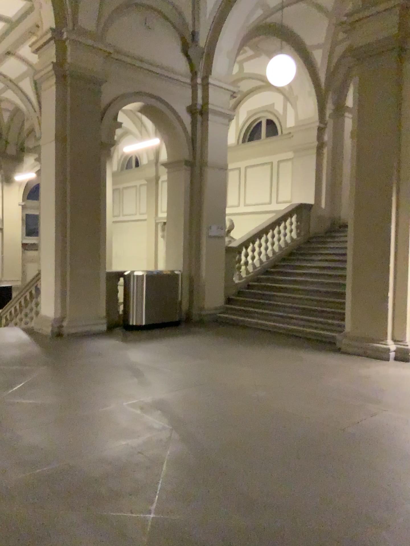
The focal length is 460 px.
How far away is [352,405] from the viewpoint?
4098 mm

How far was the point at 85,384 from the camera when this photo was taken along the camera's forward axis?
4.57 metres

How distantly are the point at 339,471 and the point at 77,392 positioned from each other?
8.23 feet

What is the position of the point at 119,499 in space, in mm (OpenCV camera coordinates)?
(-466, 1280, 2512)

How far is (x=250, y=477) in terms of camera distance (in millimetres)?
2760

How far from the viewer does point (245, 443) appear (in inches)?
128

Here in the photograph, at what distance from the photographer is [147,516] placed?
2.36 m

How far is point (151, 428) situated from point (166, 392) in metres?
0.88

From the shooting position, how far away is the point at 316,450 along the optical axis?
3176 millimetres

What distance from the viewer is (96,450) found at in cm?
311

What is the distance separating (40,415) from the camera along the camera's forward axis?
12.2 feet

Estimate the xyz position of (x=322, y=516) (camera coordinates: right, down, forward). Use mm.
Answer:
(622, 1312, 2398)

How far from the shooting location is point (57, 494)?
8.31 ft

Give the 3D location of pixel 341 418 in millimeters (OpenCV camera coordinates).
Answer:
(1143, 1257, 3789)
